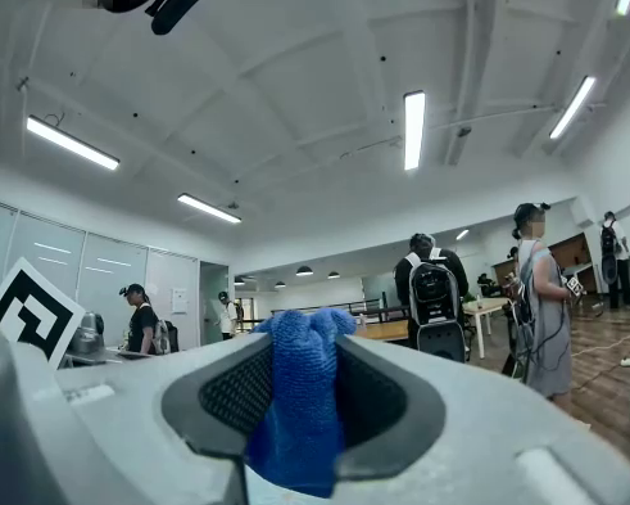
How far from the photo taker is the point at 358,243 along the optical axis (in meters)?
3.63

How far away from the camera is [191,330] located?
3175mm

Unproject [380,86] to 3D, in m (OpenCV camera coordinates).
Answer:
(0.831, -2.029, 1.857)

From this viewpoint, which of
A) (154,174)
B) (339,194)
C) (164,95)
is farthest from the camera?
(339,194)

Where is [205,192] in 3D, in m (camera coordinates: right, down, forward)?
(-2.151, -1.171, 3.384)

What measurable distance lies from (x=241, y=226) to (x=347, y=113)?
3.55 metres

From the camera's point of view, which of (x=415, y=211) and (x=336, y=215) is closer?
(x=415, y=211)

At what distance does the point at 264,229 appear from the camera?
4.42 metres

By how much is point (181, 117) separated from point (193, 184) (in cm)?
139.3

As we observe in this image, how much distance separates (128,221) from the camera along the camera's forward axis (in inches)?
94.10

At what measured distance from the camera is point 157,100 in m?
1.57

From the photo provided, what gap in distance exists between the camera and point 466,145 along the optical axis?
106.08 inches

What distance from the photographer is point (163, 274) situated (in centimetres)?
288.5

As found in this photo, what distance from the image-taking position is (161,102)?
5.268 ft

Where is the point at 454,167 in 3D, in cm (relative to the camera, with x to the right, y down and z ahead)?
(277.0, -162.1, 313.9)

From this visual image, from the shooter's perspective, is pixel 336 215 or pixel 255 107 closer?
pixel 255 107

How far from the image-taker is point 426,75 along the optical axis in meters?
1.62

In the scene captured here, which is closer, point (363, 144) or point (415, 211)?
point (363, 144)

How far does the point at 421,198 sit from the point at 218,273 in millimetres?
4618

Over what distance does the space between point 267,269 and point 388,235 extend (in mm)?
2634

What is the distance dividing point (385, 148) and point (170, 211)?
412.3 centimetres

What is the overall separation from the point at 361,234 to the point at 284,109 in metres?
2.49

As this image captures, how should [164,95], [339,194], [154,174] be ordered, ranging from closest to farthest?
1. [164,95]
2. [154,174]
3. [339,194]
